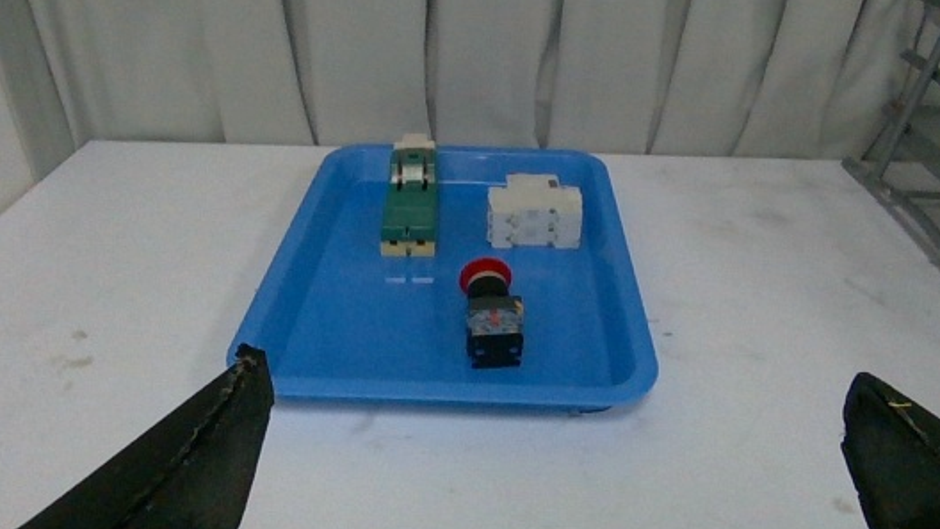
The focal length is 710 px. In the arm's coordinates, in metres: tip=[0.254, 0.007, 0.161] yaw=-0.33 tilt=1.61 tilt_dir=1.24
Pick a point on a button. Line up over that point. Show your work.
Button: at (492, 312)
Where the gripper would land: below the image
Offset right in the image ≈ 0.004 m
Offset up in the image ≈ 0.304 m
Image right, in the arm's axes = (cos(yaw), sin(yaw)) = (cos(-0.33), sin(-0.33)) = (0.946, -0.324)
Image up, in the arm's axes = (-sin(yaw), cos(yaw)) = (0.324, 0.946)
Move = offset right × image right + offset up × image up = 0.004 × (0.946, -0.324) + 0.304 × (0.324, 0.946) = (0.102, 0.286) m
Target = tip + move = (0.254, 0.007) + (0.102, 0.286) = (0.356, 0.293) m
Distance to move = √(0.102² + 0.286²) = 0.304 m
Lined up before moving (within 0.02 m)? 0.304 ≥ 0.02, so no
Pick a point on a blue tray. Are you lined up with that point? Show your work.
Blue tray: at (340, 348)
Where the gripper would land: below the image
Offset right in the image ≈ -0.099 m
Offset up in the image ≈ 0.307 m
Image right, in the arm's axes = (cos(yaw), sin(yaw)) = (cos(-0.33), sin(-0.33)) = (0.946, -0.324)
Image up, in the arm's axes = (-sin(yaw), cos(yaw)) = (0.324, 0.946)
Move = offset right × image right + offset up × image up = -0.099 × (0.946, -0.324) + 0.307 × (0.324, 0.946) = (0.006, 0.322) m
Target = tip + move = (0.254, 0.007) + (0.006, 0.322) = (0.260, 0.329) m
Distance to move = √(0.006² + 0.322²) = 0.322 m
Lined up (within 0.02 m)? 0.322 ≥ 0.02, so no
